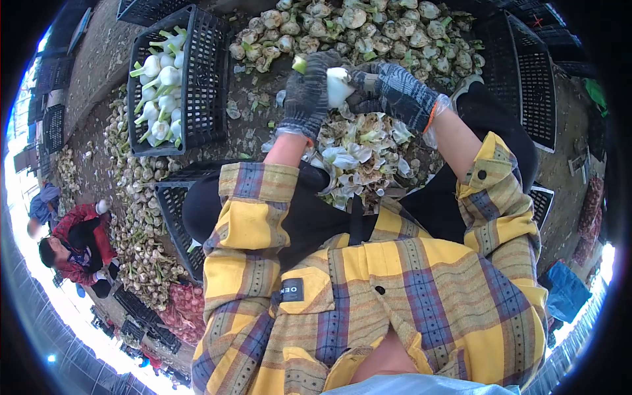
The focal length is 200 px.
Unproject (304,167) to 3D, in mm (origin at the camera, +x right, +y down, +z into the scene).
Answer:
(-19, -71, 503)

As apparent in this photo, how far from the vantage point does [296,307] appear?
19.4cm

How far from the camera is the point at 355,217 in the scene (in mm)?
380

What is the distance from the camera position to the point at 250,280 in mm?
213

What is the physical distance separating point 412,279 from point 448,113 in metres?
0.205

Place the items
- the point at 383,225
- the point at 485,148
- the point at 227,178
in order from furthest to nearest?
the point at 383,225
the point at 227,178
the point at 485,148

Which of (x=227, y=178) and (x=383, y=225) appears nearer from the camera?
(x=227, y=178)

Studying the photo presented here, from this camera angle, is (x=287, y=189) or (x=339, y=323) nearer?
(x=339, y=323)

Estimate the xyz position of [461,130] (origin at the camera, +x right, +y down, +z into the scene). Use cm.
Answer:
(18.2, -7.9, 18.6)

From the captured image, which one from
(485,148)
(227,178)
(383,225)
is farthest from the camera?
(383,225)

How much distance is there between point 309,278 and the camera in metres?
0.219

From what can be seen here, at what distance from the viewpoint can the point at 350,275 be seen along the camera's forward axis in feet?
0.743

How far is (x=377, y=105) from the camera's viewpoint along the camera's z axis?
26.8 cm

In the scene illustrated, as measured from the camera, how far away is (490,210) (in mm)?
191

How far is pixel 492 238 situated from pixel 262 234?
0.287 m

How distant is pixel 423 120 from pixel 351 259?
7.90 inches

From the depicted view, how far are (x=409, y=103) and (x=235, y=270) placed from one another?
28.8 cm

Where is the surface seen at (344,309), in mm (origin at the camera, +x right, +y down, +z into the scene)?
(36, 126, 196)

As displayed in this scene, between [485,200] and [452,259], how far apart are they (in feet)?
0.293

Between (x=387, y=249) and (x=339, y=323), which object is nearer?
(x=339, y=323)

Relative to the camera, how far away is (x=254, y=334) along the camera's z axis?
6.24 inches

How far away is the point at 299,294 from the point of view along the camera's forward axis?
20.6cm

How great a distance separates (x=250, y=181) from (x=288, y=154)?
0.061m
